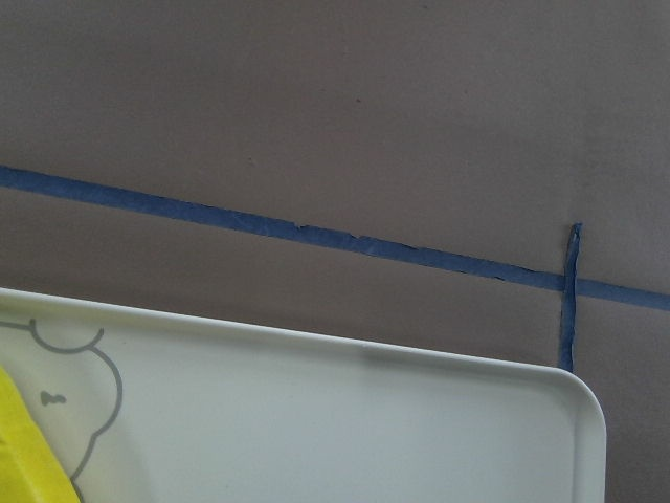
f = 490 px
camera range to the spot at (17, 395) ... 21 centimetres.
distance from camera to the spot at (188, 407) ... 23 centimetres.
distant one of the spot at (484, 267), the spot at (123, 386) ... The spot at (484, 267).
